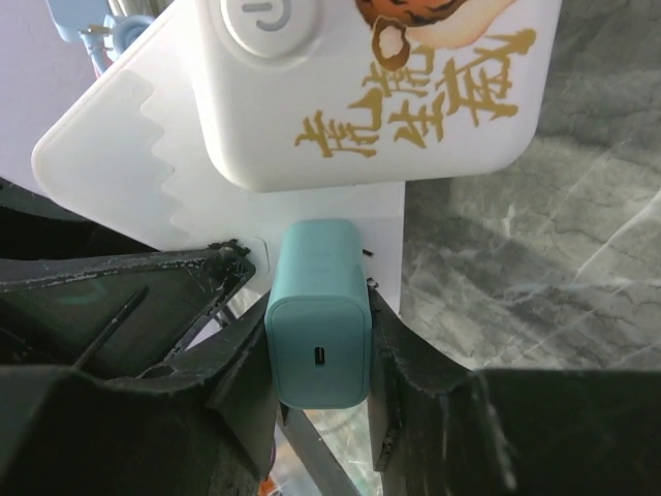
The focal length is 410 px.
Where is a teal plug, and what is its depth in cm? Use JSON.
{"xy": [317, 312], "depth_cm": 10.5}
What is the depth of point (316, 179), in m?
0.090
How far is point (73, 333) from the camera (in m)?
0.135
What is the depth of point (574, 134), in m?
0.099
